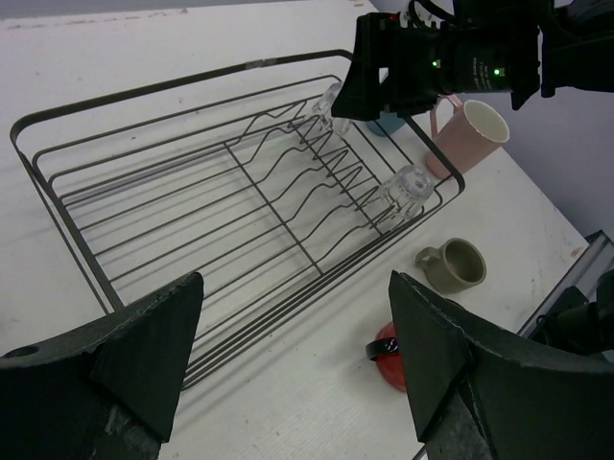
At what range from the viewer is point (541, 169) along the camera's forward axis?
752mm

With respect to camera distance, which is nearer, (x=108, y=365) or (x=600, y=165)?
(x=108, y=365)

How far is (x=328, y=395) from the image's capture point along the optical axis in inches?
15.29

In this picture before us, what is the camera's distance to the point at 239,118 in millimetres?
518

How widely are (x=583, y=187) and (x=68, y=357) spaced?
2.829ft

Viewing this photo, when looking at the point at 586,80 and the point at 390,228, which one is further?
the point at 390,228

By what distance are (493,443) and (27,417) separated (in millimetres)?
81

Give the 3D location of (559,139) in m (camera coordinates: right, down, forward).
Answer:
(0.473, -0.180, 0.710)

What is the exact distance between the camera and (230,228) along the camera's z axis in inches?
17.27

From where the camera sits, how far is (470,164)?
1.915ft

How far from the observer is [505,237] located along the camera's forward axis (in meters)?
0.615

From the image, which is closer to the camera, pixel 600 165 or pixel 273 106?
pixel 273 106

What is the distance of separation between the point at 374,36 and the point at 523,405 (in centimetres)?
36.8

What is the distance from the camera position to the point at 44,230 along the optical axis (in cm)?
36.4

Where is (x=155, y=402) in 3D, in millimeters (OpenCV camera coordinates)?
(-44, 47, 104)

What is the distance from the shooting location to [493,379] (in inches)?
2.78

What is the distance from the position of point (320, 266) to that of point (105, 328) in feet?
1.229

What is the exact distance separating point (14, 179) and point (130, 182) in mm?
107

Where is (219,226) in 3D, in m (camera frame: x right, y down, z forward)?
(-0.108, -0.007, 0.433)

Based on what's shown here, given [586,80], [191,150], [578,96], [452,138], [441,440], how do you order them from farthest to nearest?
[578,96], [452,138], [191,150], [586,80], [441,440]

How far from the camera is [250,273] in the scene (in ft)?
1.384

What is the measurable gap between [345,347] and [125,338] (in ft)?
1.179

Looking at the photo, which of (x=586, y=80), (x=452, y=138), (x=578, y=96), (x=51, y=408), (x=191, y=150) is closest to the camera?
(x=51, y=408)
